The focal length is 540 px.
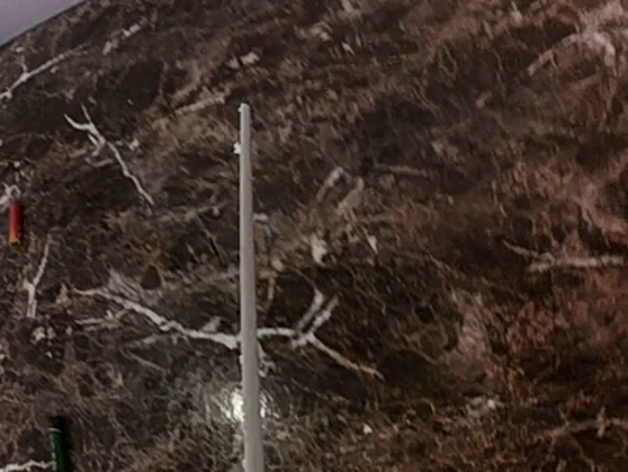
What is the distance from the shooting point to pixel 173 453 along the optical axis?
279mm

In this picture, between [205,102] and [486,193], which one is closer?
[486,193]

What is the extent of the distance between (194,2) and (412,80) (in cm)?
22.8

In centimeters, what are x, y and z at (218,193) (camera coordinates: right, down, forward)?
(-6.0, -2.7, 33.7)

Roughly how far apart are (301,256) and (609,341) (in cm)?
16.7

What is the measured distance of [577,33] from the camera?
0.923 ft

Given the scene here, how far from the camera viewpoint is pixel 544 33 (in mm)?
290

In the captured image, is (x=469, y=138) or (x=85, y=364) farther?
(x=85, y=364)

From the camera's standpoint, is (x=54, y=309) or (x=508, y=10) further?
(x=54, y=309)

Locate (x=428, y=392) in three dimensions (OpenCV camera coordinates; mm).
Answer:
(55, 73, 242)

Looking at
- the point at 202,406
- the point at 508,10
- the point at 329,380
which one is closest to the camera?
the point at 329,380

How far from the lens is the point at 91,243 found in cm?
36.7

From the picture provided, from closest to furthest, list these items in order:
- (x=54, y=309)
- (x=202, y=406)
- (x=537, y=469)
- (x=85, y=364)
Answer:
(x=537, y=469) < (x=202, y=406) < (x=85, y=364) < (x=54, y=309)

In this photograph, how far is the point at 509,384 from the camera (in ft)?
0.753

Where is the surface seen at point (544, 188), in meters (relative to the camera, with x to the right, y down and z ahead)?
(0.118, -0.025, 0.258)

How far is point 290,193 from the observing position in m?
0.315

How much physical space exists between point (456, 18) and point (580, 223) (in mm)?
156

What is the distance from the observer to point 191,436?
279 mm

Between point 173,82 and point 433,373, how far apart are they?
291mm

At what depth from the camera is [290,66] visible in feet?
1.164

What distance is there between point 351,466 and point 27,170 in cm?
38.4

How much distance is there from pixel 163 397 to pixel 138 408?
0.067 ft

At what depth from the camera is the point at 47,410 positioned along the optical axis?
32.7 centimetres
